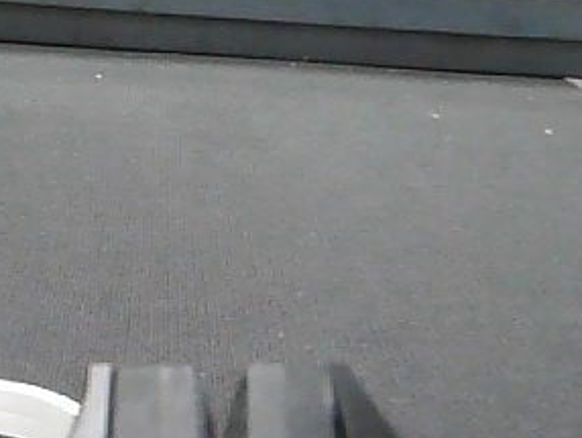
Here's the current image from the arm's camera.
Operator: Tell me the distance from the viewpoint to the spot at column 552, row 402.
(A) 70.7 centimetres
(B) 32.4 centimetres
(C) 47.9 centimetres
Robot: (C) 47.9 centimetres
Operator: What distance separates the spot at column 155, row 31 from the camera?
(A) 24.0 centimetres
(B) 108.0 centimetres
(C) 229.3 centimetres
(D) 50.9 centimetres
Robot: (B) 108.0 centimetres
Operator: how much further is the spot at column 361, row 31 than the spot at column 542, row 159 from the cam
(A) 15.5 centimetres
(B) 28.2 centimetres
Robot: (B) 28.2 centimetres
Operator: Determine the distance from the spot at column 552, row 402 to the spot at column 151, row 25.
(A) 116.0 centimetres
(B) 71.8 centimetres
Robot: (B) 71.8 centimetres
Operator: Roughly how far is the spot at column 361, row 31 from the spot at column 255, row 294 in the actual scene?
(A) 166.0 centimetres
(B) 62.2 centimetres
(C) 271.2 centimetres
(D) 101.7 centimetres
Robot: (B) 62.2 centimetres
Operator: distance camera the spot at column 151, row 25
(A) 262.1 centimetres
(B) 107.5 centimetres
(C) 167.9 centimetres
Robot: (B) 107.5 centimetres
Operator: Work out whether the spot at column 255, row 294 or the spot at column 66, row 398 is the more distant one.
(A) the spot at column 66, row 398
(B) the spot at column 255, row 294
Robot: (B) the spot at column 255, row 294
